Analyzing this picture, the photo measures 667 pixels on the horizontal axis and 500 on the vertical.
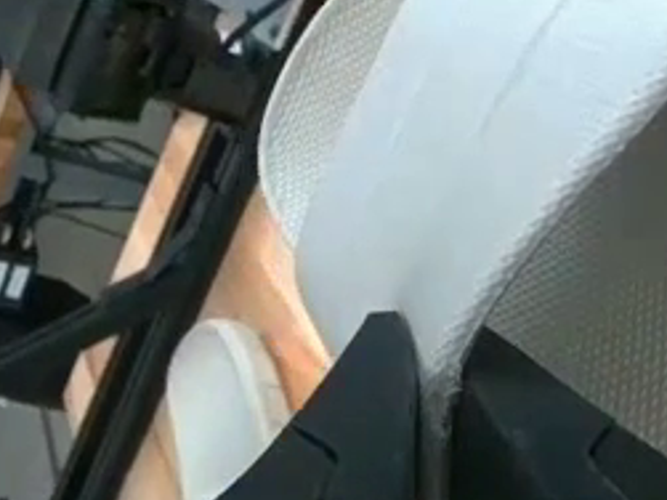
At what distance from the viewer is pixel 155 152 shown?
5.955 feet

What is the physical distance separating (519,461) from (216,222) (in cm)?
52.5

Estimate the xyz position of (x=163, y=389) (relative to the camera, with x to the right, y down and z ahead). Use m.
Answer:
(-0.121, 0.099, 0.632)

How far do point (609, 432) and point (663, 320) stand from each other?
75 mm

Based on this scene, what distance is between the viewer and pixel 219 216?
58.6 cm

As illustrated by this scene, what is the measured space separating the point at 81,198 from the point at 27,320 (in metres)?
0.313

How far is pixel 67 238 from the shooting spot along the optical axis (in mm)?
1826

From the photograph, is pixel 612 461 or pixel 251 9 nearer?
pixel 612 461

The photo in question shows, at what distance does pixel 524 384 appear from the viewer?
3.29 inches

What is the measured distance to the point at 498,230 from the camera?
0.092m

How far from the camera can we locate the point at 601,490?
0.065 meters

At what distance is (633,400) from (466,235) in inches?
2.49

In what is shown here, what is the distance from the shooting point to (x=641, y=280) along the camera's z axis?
5.61 inches

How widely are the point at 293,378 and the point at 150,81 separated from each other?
194 millimetres

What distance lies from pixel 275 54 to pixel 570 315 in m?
0.434

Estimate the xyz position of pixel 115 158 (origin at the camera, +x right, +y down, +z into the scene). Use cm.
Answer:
(-43.8, -18.8, 175.3)

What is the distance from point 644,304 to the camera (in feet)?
0.467

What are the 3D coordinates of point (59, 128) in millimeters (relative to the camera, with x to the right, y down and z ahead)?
(-529, -237, 1684)

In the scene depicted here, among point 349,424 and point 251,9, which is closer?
point 349,424

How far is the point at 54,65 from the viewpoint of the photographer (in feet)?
1.571
